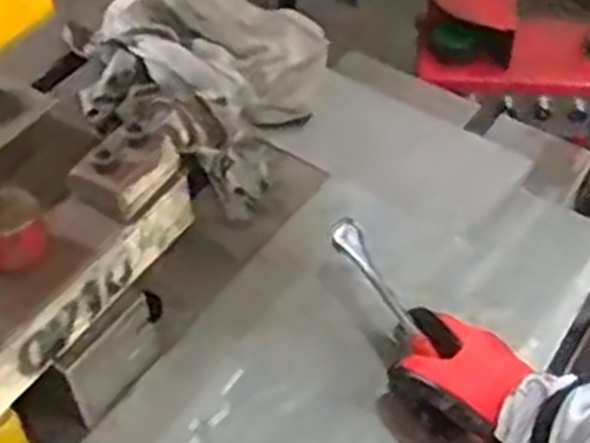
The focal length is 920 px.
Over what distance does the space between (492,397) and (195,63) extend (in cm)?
44.5

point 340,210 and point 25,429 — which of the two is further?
point 340,210

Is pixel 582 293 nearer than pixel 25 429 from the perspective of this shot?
No

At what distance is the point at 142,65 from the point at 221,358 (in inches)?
12.79

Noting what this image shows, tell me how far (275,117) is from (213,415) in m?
0.31

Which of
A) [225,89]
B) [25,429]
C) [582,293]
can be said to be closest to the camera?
[25,429]

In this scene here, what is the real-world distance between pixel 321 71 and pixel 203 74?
0.410ft

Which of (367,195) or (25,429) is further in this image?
(367,195)

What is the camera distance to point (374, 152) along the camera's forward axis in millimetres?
902

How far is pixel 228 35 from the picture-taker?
962 mm

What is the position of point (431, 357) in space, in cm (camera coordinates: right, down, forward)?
(9.6, 9.6, 64.5)

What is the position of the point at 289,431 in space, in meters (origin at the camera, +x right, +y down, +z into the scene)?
(-0.002, 0.154, 0.692)

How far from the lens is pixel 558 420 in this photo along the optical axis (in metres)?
0.55

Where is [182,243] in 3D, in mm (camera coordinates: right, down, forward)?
(-91, 18, 804)

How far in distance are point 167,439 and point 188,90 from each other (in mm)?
349

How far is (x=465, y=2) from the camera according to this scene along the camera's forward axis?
1.29 meters

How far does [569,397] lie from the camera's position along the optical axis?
21.72 inches

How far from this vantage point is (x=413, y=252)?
0.84 meters

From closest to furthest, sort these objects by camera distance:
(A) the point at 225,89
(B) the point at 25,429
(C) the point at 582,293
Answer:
(B) the point at 25,429 → (C) the point at 582,293 → (A) the point at 225,89

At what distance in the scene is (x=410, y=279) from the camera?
0.82m

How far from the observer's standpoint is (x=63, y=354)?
0.65 metres

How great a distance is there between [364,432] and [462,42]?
0.79 metres

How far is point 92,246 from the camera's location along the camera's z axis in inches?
25.90
